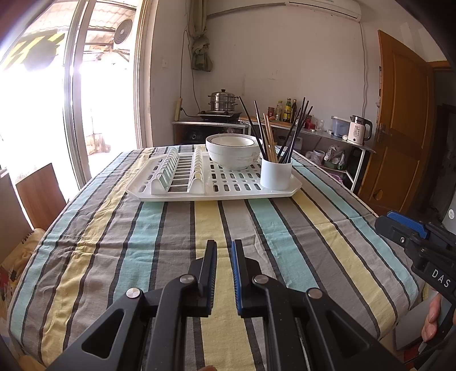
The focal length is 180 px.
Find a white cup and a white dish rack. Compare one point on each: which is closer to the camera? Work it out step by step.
White cup: at (276, 175), depth ~ 35.2 cm
White dish rack: at (174, 175), depth ~ 42.2 cm
Depths: 35.2 < 42.2
Answer: white cup
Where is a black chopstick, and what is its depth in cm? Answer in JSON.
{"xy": [263, 156], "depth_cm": 37.5}
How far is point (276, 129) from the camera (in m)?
1.583
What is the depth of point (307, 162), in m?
0.589
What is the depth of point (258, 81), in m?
1.500
